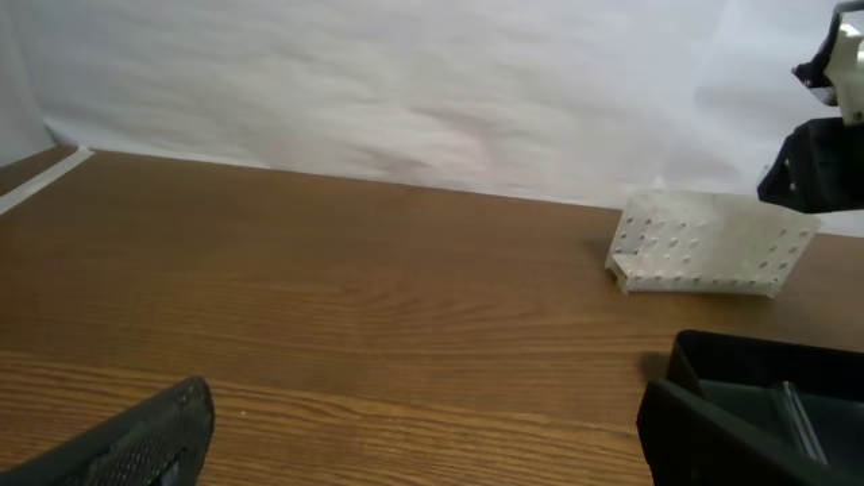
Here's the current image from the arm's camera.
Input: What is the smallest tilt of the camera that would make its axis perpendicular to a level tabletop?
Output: 60°.
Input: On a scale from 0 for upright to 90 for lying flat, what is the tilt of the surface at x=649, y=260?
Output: 3°.
